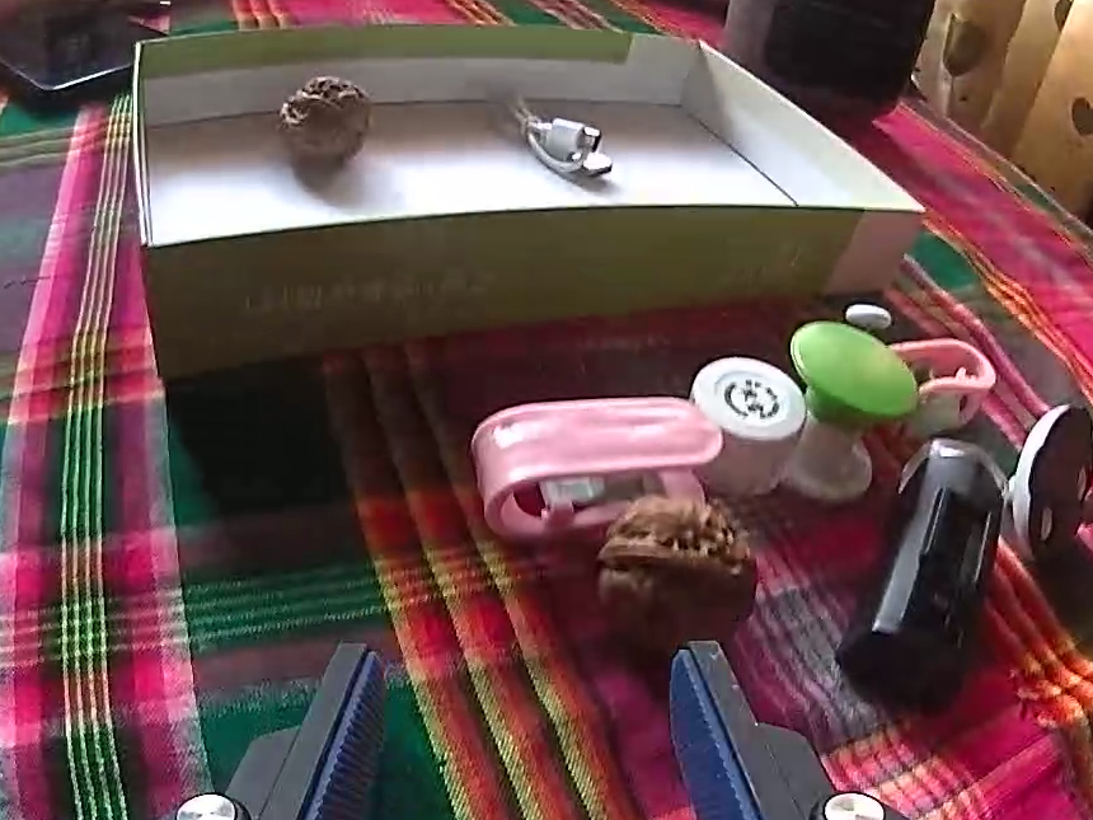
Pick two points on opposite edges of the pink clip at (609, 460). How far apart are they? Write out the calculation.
Actual span ≈ 4.9 cm
Endpoints: (476, 482), (722, 442)
Span in the image = √((722 − 476)² + (482 − 442)²) = 249 px
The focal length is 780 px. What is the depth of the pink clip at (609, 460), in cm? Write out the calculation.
Distance from the camera = focal length × actual span / span in the image = 780 × 4.9 / 249 = 15.3 cm
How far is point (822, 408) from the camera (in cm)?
16.4
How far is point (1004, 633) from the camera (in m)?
0.161
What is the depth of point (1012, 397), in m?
0.233
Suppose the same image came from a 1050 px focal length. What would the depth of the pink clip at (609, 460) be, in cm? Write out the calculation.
Distance from the camera = focal length × actual span / span in the image = 1050 × 4.9 / 249 = 20.7 cm
